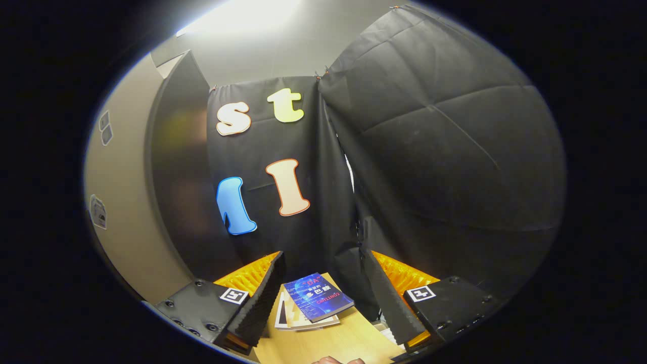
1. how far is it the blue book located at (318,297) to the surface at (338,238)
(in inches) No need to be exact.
18
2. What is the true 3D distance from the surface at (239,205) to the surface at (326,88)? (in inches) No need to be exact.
35
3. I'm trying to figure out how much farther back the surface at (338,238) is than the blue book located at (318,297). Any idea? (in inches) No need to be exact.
17
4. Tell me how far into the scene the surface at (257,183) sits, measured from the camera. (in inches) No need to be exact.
30
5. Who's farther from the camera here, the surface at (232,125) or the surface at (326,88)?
surface at (326,88)
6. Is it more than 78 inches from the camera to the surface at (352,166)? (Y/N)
N.
